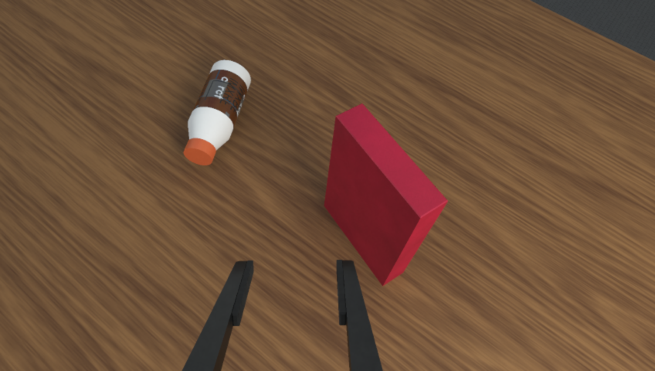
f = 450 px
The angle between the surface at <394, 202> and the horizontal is 90 degrees.
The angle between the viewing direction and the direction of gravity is 31 degrees.
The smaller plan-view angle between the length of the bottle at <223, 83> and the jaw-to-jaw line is 79 degrees.
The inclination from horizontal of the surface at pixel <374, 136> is 0 degrees.
